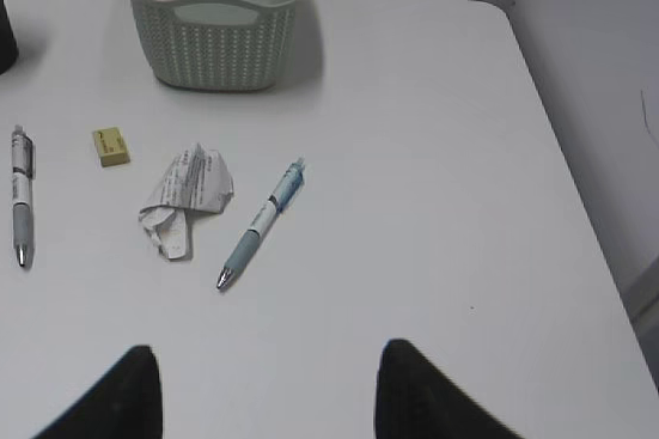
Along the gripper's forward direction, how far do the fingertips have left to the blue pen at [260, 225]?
About 30.6 cm
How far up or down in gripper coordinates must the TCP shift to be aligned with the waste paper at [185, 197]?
Down 5.8 cm
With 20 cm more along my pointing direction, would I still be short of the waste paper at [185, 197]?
Yes
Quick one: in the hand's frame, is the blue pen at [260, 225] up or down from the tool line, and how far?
Down 7.9 cm
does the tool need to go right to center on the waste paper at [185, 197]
No
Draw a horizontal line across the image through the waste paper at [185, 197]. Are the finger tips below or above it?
Below
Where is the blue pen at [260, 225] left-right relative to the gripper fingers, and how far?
Left 0.4 cm
